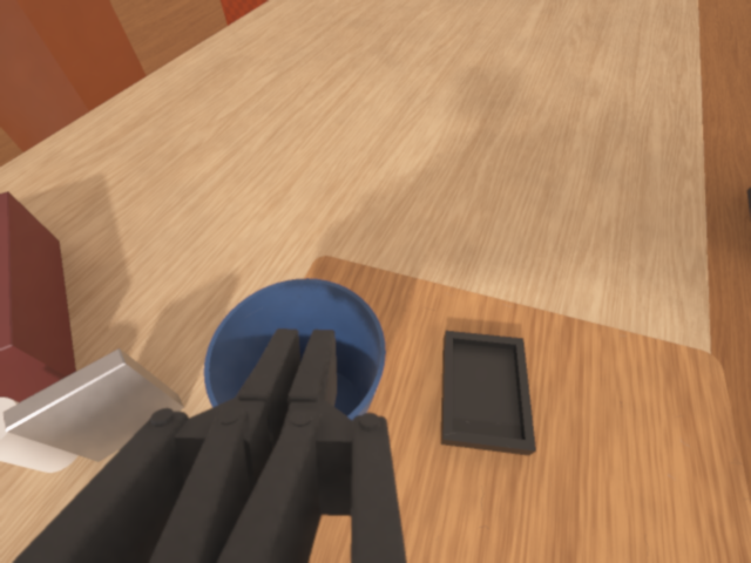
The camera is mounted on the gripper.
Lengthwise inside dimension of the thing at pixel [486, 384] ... 6.6 cm
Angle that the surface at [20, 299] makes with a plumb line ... 0 deg
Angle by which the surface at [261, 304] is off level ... 82 deg
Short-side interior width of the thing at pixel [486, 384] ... 4.5 cm
